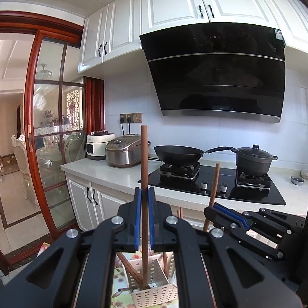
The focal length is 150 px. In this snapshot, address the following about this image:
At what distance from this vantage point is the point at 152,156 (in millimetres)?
1265

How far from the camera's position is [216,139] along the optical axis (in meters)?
1.03

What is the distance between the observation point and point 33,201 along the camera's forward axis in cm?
169.2

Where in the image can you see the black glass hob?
(228, 174)

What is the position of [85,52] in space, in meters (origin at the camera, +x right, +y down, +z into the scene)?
(-0.608, -0.939, 0.995)

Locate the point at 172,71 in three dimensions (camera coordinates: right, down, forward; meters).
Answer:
(0.127, -0.524, 0.828)

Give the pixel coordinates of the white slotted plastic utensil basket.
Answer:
[155,291]

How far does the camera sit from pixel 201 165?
1045 mm

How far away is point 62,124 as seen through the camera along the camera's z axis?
1189 mm

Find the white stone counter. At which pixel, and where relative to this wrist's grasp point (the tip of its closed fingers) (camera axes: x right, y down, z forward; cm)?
(102, 172), offset (-33.4, 9.1, 80.3)

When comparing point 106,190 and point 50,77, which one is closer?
point 106,190

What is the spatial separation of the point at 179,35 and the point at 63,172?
1.51 m

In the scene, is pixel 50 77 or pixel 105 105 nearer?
pixel 50 77

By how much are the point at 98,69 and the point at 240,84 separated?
112.3cm

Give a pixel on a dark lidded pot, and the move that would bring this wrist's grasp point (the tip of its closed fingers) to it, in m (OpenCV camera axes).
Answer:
[254,158], offset (0.514, -0.015, 0.480)

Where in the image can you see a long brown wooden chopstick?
(145, 165)

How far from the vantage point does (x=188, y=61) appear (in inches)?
28.98

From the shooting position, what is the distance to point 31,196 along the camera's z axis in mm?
1805

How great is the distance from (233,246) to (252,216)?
10.8 cm

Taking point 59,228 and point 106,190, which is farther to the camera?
point 59,228

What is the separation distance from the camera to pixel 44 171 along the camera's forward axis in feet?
3.43

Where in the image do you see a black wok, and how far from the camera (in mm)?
[178,154], 756 mm

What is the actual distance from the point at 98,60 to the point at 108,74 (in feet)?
1.01
